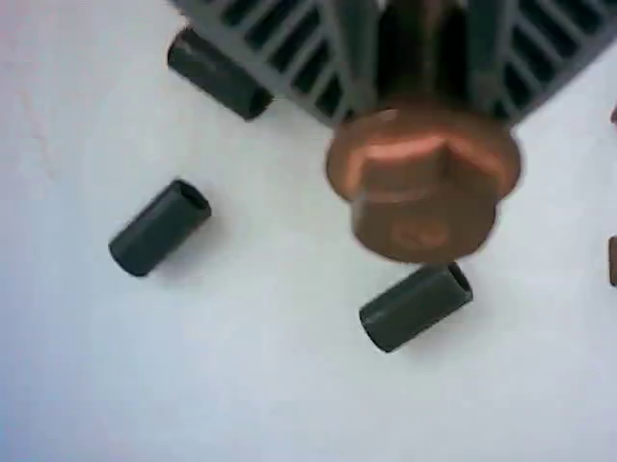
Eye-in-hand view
- How far from the camera would you say the point at <14, 415> is?
- 26.8 cm, roughly.
- How far away from the viewer does the point at <71, 399> sit?
- Its depth is about 27.5 cm.
- What depth does the camera see the point at <35, 228> at?
- I'd say 28.3 cm.
- For this photo, is the point at <249, 384> or the point at <613, 71> closer to the camera?
- The point at <249, 384> is closer.
